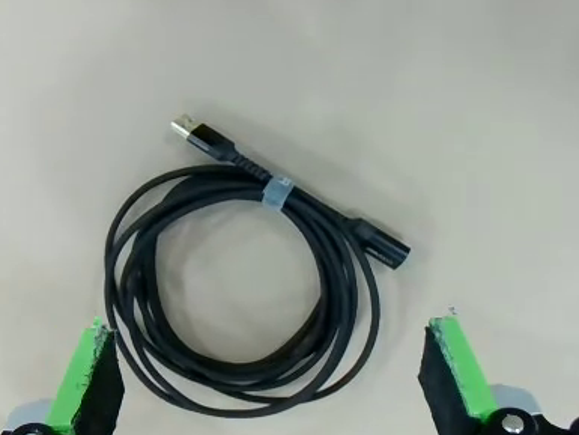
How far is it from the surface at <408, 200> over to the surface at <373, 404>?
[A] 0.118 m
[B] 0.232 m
[A] 0.118 m
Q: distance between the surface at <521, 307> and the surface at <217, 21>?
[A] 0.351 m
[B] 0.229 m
[B] 0.229 m
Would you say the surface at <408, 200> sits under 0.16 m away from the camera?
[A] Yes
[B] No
[B] No
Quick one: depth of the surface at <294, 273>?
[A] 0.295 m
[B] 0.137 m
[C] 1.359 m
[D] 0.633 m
[A] 0.295 m
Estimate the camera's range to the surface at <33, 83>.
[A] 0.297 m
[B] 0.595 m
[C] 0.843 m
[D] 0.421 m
[A] 0.297 m
